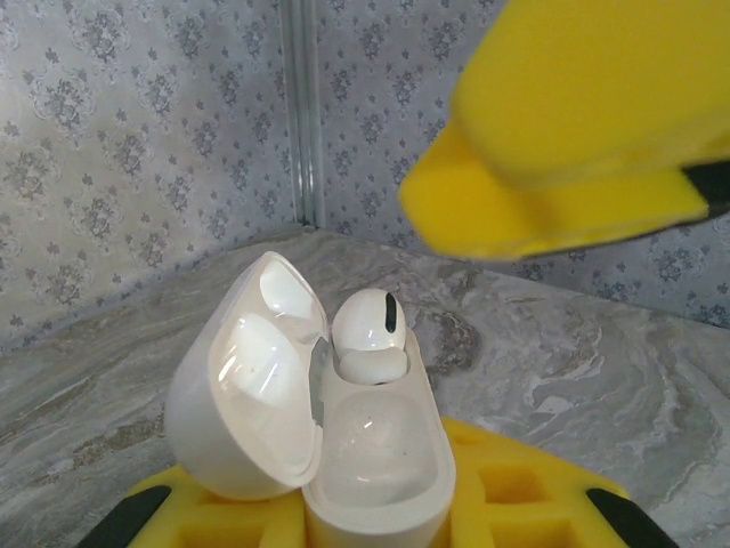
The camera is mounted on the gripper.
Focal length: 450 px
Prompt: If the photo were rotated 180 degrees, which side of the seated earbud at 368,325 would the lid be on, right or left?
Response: right

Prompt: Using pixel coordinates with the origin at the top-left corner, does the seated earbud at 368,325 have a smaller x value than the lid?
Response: no

